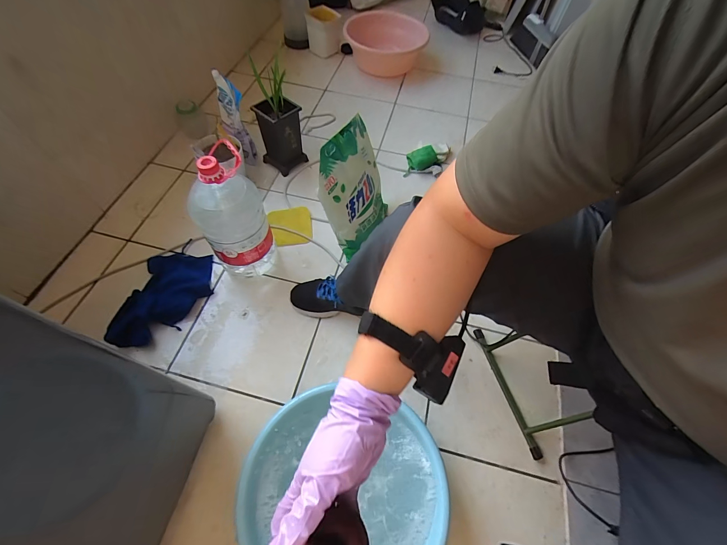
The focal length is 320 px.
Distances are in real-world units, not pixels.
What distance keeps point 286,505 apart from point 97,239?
0.977 meters

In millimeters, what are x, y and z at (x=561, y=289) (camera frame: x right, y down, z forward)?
(252, 22, 408)

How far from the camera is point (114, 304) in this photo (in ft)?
2.612

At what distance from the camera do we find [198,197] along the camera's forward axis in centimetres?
64.4

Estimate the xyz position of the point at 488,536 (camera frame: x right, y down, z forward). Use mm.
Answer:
(241, 509, 618)

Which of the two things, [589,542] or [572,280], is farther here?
[589,542]

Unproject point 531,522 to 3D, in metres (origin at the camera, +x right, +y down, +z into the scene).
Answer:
(0.332, 0.495, 0.633)

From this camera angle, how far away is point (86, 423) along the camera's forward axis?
0.538 meters

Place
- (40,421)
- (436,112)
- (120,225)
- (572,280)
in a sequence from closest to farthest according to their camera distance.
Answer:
(572,280), (40,421), (120,225), (436,112)

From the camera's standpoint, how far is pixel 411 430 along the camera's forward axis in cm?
62.6

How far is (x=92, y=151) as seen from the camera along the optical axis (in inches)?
35.49

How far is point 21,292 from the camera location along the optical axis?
0.798 metres

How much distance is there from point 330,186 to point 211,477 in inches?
26.50

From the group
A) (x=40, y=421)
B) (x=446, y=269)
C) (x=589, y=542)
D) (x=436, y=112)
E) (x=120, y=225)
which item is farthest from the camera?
(x=436, y=112)

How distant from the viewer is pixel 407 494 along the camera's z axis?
0.583 meters

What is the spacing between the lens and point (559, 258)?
0.398m

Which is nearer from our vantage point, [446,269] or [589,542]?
[446,269]

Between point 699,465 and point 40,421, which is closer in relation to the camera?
point 699,465

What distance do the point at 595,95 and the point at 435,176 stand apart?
96.7cm

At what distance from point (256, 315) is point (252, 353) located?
9.7 cm

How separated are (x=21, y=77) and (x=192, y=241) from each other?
19.00 inches

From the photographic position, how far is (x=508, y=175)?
0.810 ft

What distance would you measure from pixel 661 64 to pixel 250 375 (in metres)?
0.802
